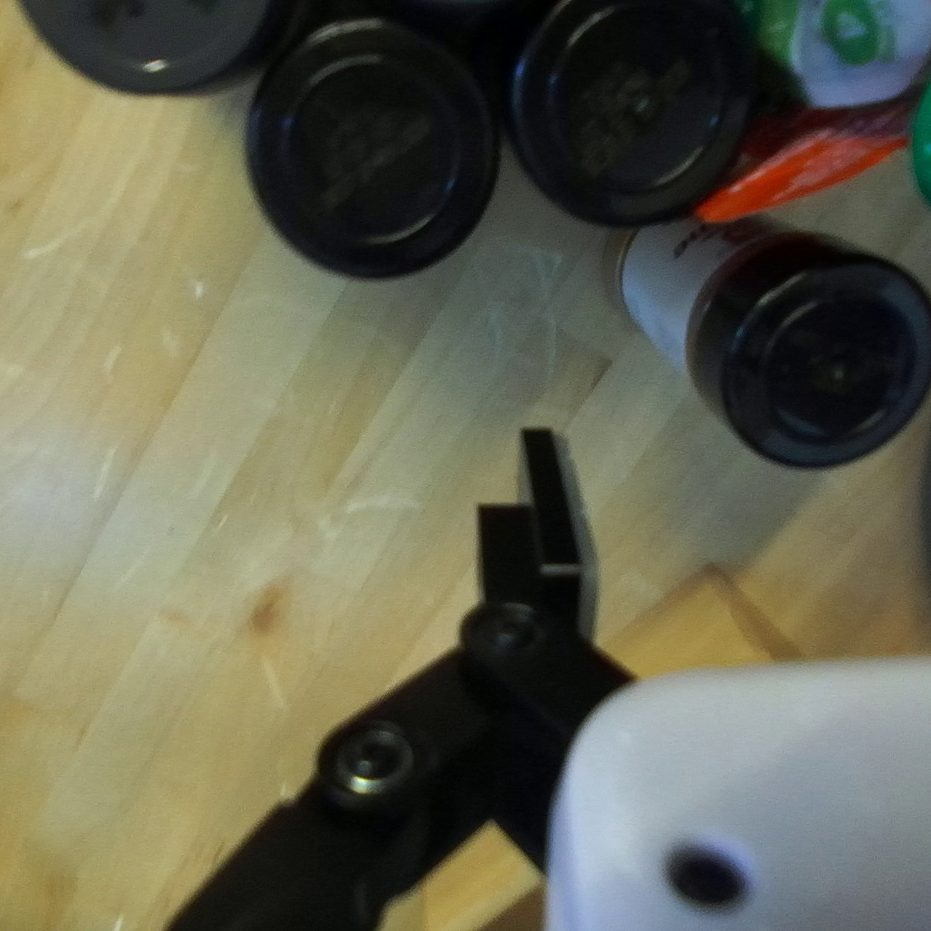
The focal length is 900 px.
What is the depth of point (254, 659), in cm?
32.2
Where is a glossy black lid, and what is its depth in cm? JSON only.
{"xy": [371, 124], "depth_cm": 15.4}
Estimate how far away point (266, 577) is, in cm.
31.0
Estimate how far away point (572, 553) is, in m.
0.127
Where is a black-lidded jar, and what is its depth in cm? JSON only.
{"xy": [784, 315], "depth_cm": 17.2}
